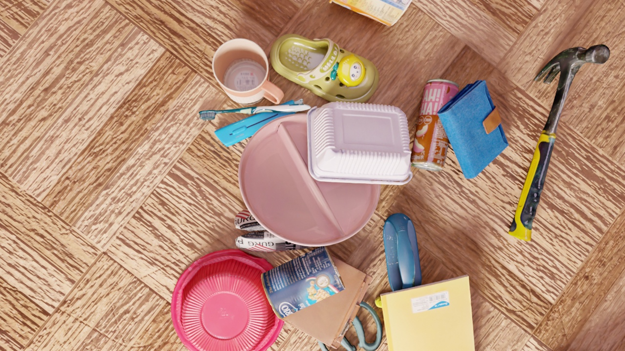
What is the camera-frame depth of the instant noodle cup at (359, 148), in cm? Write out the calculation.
Opposite edges: (307, 142), (409, 142)
Physical size parallel to the image plane ≈ 16.4 cm
Size in pixels = 409 − 307 = 102 px
Focal length ≈ 450 px
Depth = focal length × physical size / size in pixels = 450 × 16.4 / 102 = 72.4 cm
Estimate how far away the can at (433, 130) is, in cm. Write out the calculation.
Opposite edges: (443, 79), (425, 169)
Physical size parallel to the image plane ≈ 15.5 cm
Size in pixels = √((443 − 425)² + (169 − 79)²) = 92 px
Depth = focal length × physical size / size in pixels = 450 × 15.5 / 92 = 75.8 cm
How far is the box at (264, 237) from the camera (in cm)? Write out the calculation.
Opposite edges: (242, 210), (305, 248)
Physical size parallel to the image plane ≈ 12.1 cm
Size in pixels = √((305 − 242)² + (248 − 210)²) = 74 px
Depth = focal length × physical size / size in pixels = 450 × 12.1 / 74 = 73.6 cm
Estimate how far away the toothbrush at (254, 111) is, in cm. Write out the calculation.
Opposite edges: (199, 116), (311, 107)
Physical size parallel to the image plane ≈ 18.8 cm
Size in pixels = √((311 − 199)² + (116 − 107)²) = 112 px
Depth = focal length × physical size / size in pixels = 450 × 18.8 / 112 = 75.5 cm
